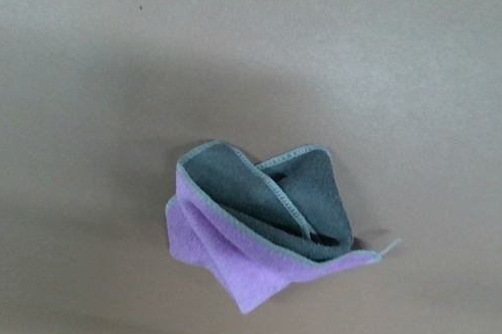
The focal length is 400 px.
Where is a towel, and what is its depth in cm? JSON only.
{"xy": [268, 227], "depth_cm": 26.0}
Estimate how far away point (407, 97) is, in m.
0.276
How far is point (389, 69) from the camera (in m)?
0.271
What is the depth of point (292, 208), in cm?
28.0
